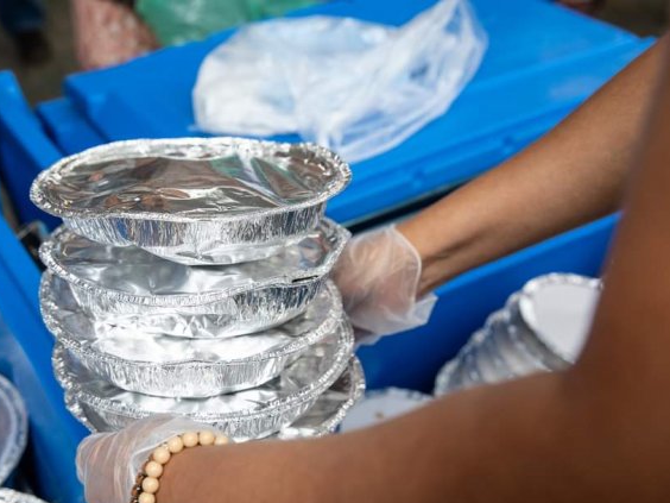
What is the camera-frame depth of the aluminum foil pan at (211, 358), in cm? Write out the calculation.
Edge pixels: (41, 311), (346, 322)
Actual size across the line of sight ≈ 25.5 cm
Apparent size = √((346 − 41)² + (322 − 311)²) = 305 px
Focal length ≈ 750 px
Depth = focal length × actual size ÷ apparent size = 750 × 25.5 ÷ 305 = 62.7 cm
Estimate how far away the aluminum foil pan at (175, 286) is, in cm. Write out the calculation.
Edge pixels: (40, 259), (343, 249)
Actual size across the line of sight ≈ 25.1 cm
Apparent size = √((343 − 40)² + (259 − 249)²) = 303 px
Depth = focal length × actual size ÷ apparent size = 750 × 25.1 ÷ 303 = 62.1 cm
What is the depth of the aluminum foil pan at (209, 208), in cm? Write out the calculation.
Edge pixels: (30, 186), (347, 184)
Actual size across the line of sight ≈ 27.1 cm
Apparent size = √((347 − 30)² + (186 − 184)²) = 317 px
Depth = focal length × actual size ÷ apparent size = 750 × 27.1 ÷ 317 = 64.1 cm
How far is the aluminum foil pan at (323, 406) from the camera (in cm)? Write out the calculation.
Edge pixels: (278, 438), (359, 360)
Actual size across the line of sight ≈ 10.5 cm
Apparent size = √((359 − 278)² + (438 − 360)²) = 112 px
Depth = focal length × actual size ÷ apparent size = 750 × 10.5 ÷ 112 = 70.3 cm
